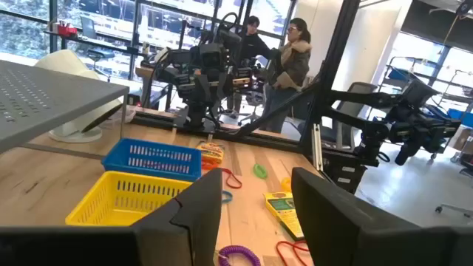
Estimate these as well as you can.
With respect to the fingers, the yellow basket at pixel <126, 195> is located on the left.
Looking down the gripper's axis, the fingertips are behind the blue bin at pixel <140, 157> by 32 cm.
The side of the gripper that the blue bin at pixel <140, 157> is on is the left.
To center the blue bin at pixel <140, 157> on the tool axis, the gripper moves 20 cm to the left and 14 cm down.
